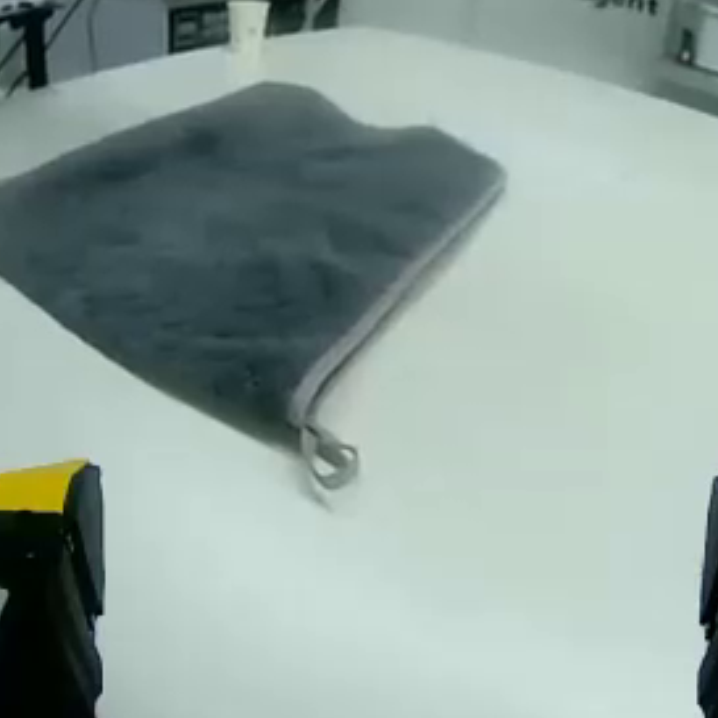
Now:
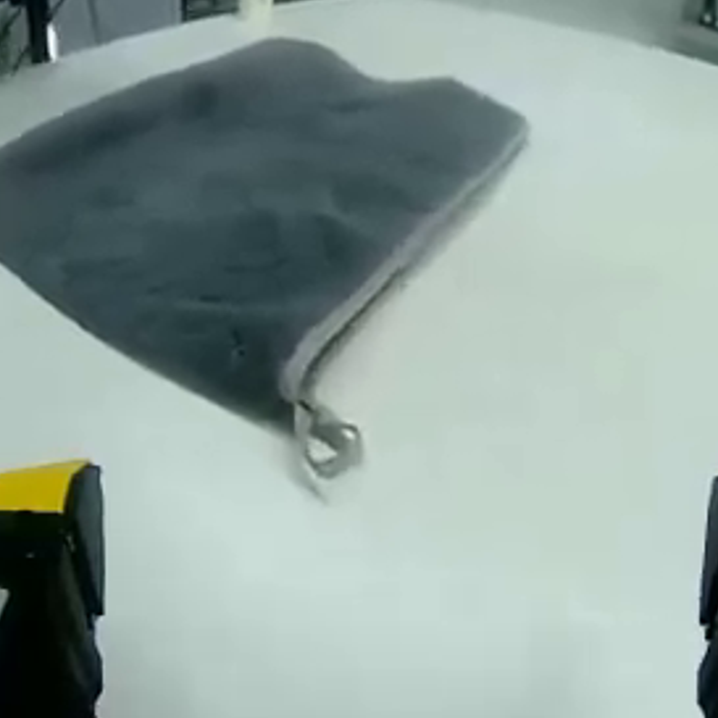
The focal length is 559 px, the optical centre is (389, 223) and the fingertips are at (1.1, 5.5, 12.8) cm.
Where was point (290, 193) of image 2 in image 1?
[289, 236]
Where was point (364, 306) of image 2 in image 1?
[360, 341]
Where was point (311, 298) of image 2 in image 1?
[312, 334]
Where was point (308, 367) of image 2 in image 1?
[312, 396]
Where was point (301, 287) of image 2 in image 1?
[302, 325]
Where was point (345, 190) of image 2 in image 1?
[339, 235]
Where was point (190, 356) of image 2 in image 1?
[205, 384]
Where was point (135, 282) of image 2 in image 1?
[150, 317]
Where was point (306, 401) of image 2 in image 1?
[310, 425]
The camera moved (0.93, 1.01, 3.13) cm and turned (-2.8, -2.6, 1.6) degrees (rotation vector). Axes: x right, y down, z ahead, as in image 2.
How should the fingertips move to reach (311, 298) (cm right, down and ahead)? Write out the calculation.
Same point in image 1: (312, 334)
Lens distortion: small
Corrected for the turn = (312, 334) rotated by (2.8, 2.6, -1.6) degrees = (341, 307)
Disparity in x = 341 - 311 = 30 px
Pixels from centre = 341 - 389 = -48 px
Depth = (focal length · move right - pixels from centre · move ahead) / disparity = (559 · 0.93 - (-48) · 3.13) / 30 = (519.87 - (-150.24)) / 30 = 670.11 / 30 = 22.3 cm
Right of the camera = (x - centre x) · depth / focal length = (311 - 389) · 22.3 / 559 = -3.1 cm
Down from the camera = (y - centre y) · depth / focal length = (298 - 223) · 22.3 / 559 = 3.0 cm
Offset = (right, down, depth) - fingertips = (-3.1, 3.0, 22.3) - (1.1, 5.5, 12.8) = (-4.2, -2.5, 9.5) cm
Between the fingers? no
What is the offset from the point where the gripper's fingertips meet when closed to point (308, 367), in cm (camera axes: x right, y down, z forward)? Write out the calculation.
Same point in image 1: (312, 396)
Lens distortion: small
Corrected for the turn = (312, 396) rotated by (2.8, 2.6, -1.6) degrees = (343, 367)
Disparity in x = 343 - 308 = 35 px
Pixels from centre = 343 - 389 = -46 px
Depth = (focal length · move right - pixels from centre · move ahead) / disparity = (559 · 0.93 - (-46) · 3.13) / 35 = (519.87 - (-143.98)) / 35 = 663.85 / 35 = 19.0 cm
Right of the camera ≈ -2.8 cm
Down from the camera ≈ 5.1 cm
Offset = (right, down, depth) - fingertips = (-2.8, 5.1, 19.0) - (1.1, 5.5, 12.8) = (-3.9, -0.4, 6.2) cm
Between the fingers? no
